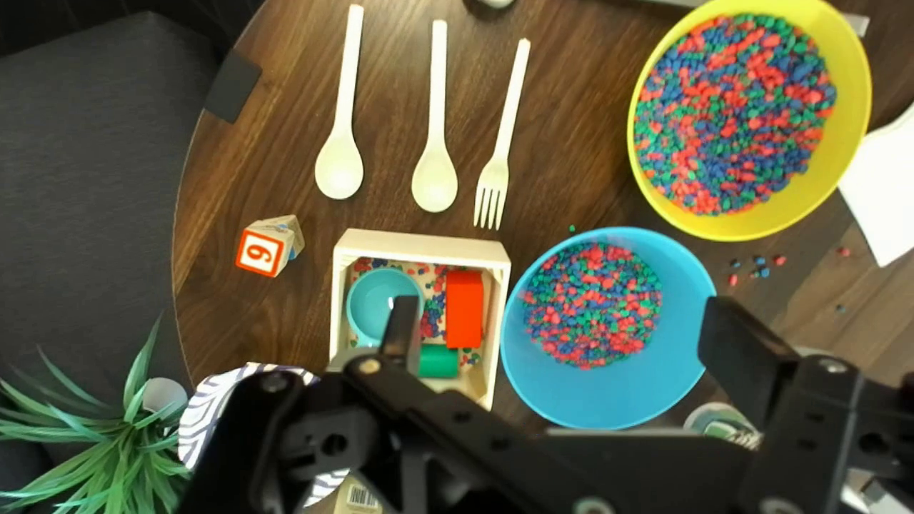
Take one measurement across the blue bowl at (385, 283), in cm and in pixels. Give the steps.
Physical size ≈ 6.2 cm
Edge pixels: (350, 323), (414, 280)
Size in pixels = sqrt((414 - 350)^2 + (323 - 280)^2) = 77 px
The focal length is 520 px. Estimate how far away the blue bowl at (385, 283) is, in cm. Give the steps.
Distance = focal length * physical size / size in pixels = 520 * 6.2 / 77 = 41.9 cm
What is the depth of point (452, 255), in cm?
40.2
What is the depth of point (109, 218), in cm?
107.3
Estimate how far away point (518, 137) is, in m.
0.430
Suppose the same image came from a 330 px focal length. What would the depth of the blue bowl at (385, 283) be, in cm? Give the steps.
Distance = focal length * physical size / size in pixels = 330 * 6.2 / 77 = 26.6 cm
